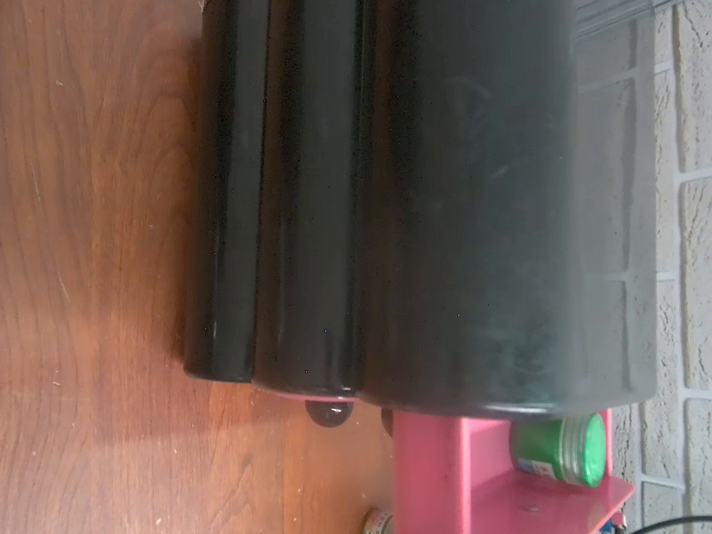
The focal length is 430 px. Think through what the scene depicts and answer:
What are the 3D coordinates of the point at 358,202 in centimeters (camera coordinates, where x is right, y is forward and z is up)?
(-0.1, 16.3, 2.1)

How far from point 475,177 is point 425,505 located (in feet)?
0.296

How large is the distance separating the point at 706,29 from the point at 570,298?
0.716 meters

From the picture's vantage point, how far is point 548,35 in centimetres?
13.8

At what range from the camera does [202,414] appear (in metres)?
0.233

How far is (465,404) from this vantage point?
0.394ft

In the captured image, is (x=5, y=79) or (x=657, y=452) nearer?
(x=5, y=79)

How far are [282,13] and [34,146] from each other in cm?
12.3

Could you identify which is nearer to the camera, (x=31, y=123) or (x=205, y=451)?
(x=31, y=123)

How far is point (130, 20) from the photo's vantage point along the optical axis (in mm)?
226

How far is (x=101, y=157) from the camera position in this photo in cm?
20.5

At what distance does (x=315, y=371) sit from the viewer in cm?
15.9

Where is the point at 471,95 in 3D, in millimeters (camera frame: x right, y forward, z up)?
(31, 132, 44)

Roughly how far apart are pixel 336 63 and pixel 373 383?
11.7 cm

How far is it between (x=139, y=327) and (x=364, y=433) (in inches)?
8.09

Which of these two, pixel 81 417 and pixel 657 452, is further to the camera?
pixel 657 452

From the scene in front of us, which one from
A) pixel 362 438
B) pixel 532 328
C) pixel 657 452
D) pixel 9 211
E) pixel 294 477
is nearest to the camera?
pixel 532 328

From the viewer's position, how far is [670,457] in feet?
2.019

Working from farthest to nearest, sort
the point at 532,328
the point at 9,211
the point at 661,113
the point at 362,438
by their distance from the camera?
the point at 661,113, the point at 362,438, the point at 9,211, the point at 532,328

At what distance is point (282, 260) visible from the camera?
0.173m

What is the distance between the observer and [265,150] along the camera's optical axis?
0.192 meters

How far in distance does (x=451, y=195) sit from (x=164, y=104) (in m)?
0.183

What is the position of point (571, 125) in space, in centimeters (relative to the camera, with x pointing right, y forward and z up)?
(6.0, 13.8, 3.6)
